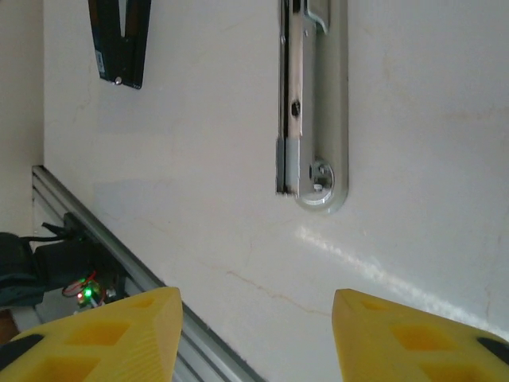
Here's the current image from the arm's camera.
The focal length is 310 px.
1. Is the black bar on the left or right of the gripper as seen in the photo?
left
2. Forward distance along the approach axis, fingertips to the black bar?
roughly 26.3 cm
